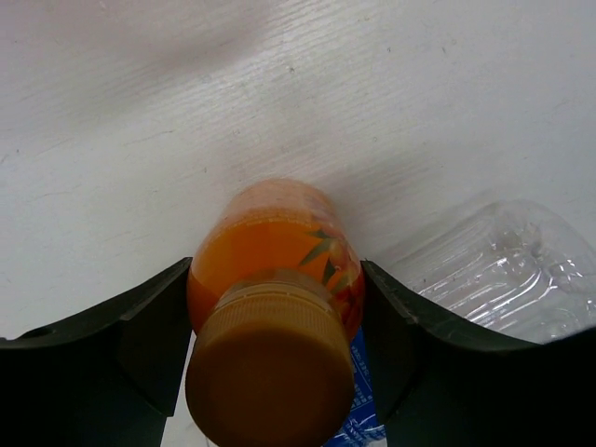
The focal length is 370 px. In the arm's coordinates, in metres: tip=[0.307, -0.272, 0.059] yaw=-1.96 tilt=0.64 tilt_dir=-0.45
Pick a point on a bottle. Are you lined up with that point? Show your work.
Bottle: at (276, 288)
Going straight down, the gripper lands at: (277, 268)
Error right in the picture ≈ 0.000 m
Error up in the picture ≈ 0.015 m (measured parallel to the ground, though from here the point appears below the landing spot)
Picture right, in the arm's axes = (cos(yaw), sin(yaw)) = (cos(-1.96), sin(-1.96)) = (-0.379, -0.925)
Picture up, in the arm's axes = (-sin(yaw), cos(yaw)) = (0.925, -0.379)
Move = error right · picture right + error up · picture up = 0.000 · (-0.379, -0.925) + 0.015 · (0.925, -0.379) = (0.014, -0.006) m
New position = tip + move = (0.307, -0.272) + (0.014, -0.006) = (0.321, -0.278) m
Distance to move = √(0.014² + (-0.006)²) = 0.015 m
Lined up (within 0.02 m)? 0.015 < 0.02, so yes
